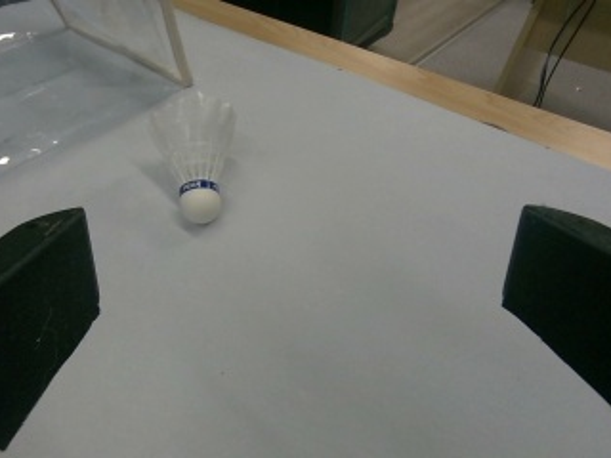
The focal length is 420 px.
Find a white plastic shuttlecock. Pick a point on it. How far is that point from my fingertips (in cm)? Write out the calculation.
Where the fingertips would meet: at (303, 252), depth ≈ 11.2 cm
White plastic shuttlecock: at (193, 119), depth ≈ 26.6 cm
Ahead = object depth − fingertip depth = 26.6 − 11.2 = 15.4 cm
Right of the fingertips ≈ -5.8 cm
Down from the fingertips ≈ -7.7 cm
Total distance = √(ahead² + right² + down²) = √(15.4² + (-5.8)² + (-7.7)²) = 18.2 cm
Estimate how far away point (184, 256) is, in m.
0.254
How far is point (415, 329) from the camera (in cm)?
22.3
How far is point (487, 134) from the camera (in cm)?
34.6
